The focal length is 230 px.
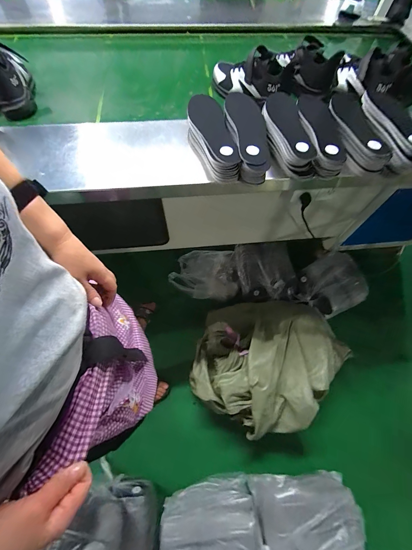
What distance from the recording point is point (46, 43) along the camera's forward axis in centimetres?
81.9

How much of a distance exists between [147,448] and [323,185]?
3.590 ft

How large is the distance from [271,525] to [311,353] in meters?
0.507

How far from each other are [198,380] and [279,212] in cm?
70.4

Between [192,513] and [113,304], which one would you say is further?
[192,513]

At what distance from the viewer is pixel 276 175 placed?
55.1cm

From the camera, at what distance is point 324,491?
68.9 centimetres

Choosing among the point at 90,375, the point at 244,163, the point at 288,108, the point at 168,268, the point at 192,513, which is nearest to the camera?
the point at 90,375

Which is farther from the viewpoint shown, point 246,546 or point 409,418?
point 409,418

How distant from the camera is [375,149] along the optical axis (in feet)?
1.698

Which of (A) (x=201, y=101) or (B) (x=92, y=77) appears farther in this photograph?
(B) (x=92, y=77)

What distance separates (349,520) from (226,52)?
1493 millimetres

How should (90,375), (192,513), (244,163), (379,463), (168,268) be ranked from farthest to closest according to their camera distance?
(168,268), (379,463), (192,513), (244,163), (90,375)

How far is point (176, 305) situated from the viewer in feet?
3.770

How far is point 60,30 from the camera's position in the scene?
2.735 ft

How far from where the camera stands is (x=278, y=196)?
2.758 ft

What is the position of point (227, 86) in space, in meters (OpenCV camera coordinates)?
(0.063, -0.559, 0.694)

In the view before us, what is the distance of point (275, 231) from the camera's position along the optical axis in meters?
0.991

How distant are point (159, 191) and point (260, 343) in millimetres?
646

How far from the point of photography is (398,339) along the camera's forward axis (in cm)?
109.1

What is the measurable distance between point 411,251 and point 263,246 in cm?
88.4

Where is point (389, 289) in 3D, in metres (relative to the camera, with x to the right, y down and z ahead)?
(0.988, 0.080, 1.259)

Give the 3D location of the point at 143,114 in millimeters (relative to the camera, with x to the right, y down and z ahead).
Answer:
(-177, -451, 658)
